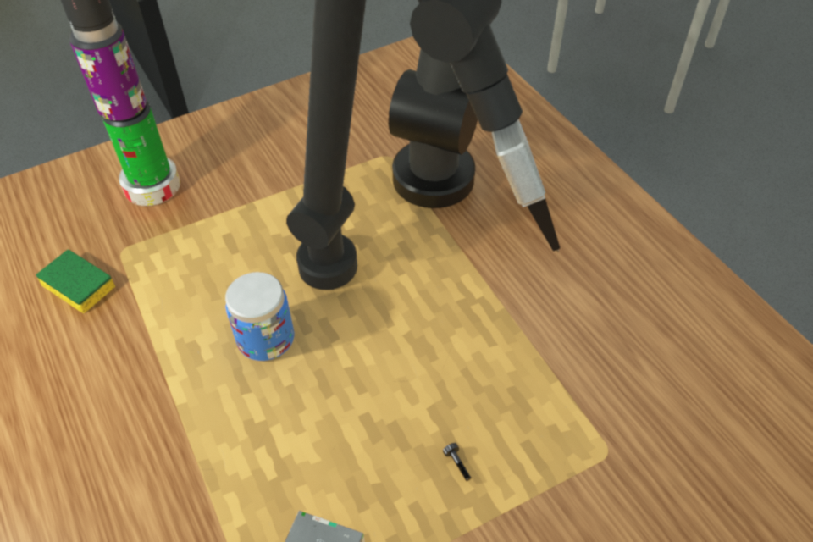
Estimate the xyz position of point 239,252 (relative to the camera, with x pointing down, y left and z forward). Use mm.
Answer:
(-26, 240, 1112)

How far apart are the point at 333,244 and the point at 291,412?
22.6 cm

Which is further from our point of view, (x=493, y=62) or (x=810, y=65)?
(x=810, y=65)

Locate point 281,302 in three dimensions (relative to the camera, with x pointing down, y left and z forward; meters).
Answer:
(0.039, 0.152, 0.941)

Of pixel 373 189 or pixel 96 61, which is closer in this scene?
pixel 96 61

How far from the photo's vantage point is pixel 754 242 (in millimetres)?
1968

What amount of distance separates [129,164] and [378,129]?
1.303ft

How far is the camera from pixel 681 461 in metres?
0.906

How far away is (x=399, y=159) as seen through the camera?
118.2cm

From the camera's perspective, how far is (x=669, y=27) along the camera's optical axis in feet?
8.413

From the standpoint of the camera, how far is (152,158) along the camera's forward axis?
1.113 metres

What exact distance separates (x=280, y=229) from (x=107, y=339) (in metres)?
0.283

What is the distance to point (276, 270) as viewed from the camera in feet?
3.578

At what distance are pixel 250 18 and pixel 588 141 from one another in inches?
67.35

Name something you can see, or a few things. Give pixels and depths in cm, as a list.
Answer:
- jar (259, 316): 92.2 cm
- bolt (452, 453): 89.9 cm

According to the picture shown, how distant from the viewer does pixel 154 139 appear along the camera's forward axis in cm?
110.1

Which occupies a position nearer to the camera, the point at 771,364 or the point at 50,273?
the point at 771,364

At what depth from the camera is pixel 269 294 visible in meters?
0.940
